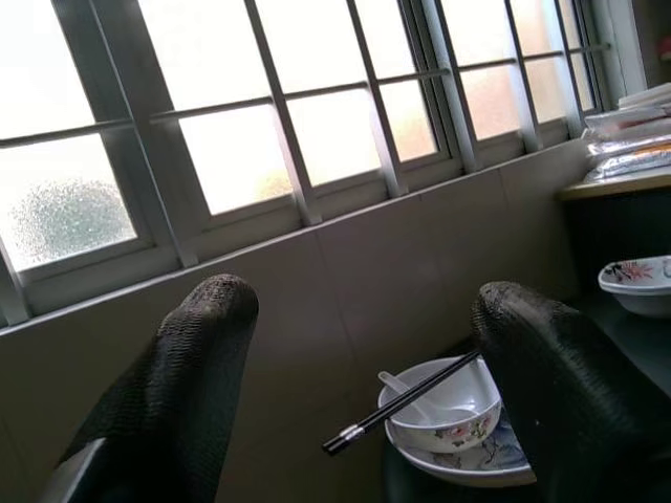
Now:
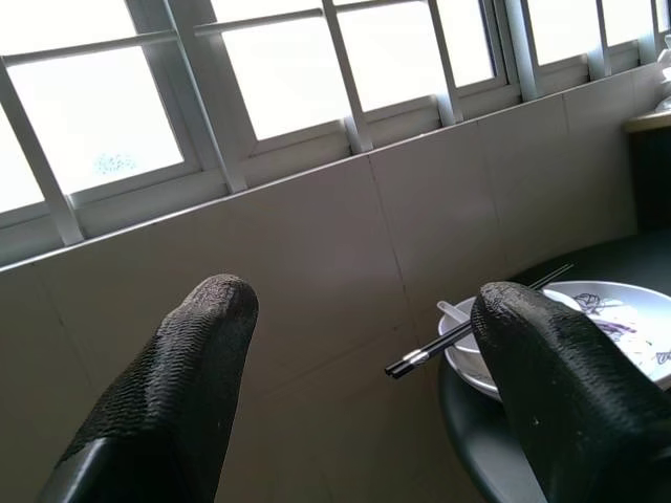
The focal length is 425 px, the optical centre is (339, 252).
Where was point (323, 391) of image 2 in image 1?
[273, 464]
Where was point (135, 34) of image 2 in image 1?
[94, 122]
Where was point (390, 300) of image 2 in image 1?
[340, 368]
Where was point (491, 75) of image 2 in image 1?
[434, 150]
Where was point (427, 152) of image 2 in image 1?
[372, 225]
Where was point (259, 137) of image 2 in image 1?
[213, 212]
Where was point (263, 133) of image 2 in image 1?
[217, 209]
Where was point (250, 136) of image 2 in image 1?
[204, 212]
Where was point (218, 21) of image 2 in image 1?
[174, 109]
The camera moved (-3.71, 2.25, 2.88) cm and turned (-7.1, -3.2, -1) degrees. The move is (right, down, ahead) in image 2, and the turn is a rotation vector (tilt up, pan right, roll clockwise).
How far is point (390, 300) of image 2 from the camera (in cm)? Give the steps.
In image 1: (340, 368)
Lens distortion: small
Without the rotation = (340, 368) rotated by (7.1, 3.2, 1) degrees = (362, 313)
Disparity in x = 362 - 390 = -28 px
Pixels from centre = 362 - 339 = 23 px
Depth = (focal length × move right - pixels from centre × move ahead) / disparity = (425 × (-3.71) - 23 × 2.88) / (-28) = (-1576.75 - 66.24) / (-28) = -1642.99 / (-28) = 58.7 cm
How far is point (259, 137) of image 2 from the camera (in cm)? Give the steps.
In image 1: (213, 212)
Lens distortion: small
Without the rotation = (213, 212) rotated by (7.1, 3.2, 1) degrees = (237, 157)
Disparity in x = 237 - 259 = -22 px
Pixels from centre = 237 - 339 = -102 px
Depth = (focal length × move right - pixels from centre × move ahead) / disparity = (425 × (-3.71) - (-102) × 2.88) / (-22) = (-1576.75 - (-293.76)) / (-22) = -1282.99 / (-22) = 58.3 cm
